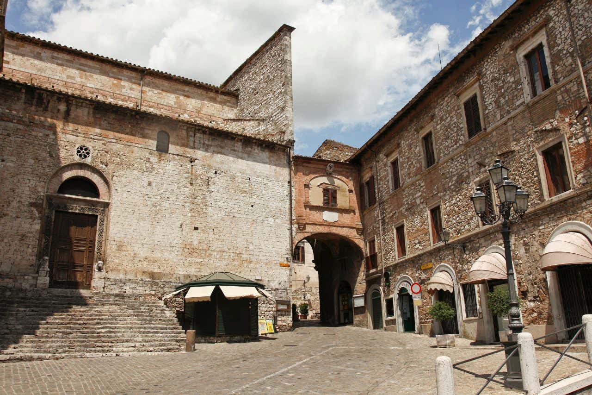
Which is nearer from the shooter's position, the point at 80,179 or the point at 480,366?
the point at 480,366

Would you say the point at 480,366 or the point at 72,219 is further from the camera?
the point at 72,219

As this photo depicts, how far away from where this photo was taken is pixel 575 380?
23.6 ft

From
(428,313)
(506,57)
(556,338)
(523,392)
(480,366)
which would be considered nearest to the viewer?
(523,392)

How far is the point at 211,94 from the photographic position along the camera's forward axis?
81.6 feet

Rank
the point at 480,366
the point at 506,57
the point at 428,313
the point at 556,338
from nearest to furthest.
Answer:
the point at 480,366 → the point at 556,338 → the point at 506,57 → the point at 428,313

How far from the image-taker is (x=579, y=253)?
11.1m

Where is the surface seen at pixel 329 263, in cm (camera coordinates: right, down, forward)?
(192, 382, 2730)

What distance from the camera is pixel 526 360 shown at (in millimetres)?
6879

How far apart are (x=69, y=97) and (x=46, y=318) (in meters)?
8.57

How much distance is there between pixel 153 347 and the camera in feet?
44.9

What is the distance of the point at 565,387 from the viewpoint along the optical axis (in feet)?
22.7

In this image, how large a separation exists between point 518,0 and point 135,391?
1427 centimetres

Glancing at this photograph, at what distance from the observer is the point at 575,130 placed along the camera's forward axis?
12133 millimetres

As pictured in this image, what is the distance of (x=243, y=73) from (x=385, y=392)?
73.2 feet

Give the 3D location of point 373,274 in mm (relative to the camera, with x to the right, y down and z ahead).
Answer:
(3735, 3746, 22750)

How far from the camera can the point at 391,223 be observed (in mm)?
21406

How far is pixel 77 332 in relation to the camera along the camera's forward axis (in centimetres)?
1339

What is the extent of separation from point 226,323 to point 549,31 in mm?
13899

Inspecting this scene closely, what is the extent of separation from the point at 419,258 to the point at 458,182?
376 cm

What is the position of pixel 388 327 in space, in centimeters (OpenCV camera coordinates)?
(410, 577, 2083)

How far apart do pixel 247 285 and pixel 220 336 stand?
205 centimetres

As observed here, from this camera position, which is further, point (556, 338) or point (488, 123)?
point (488, 123)
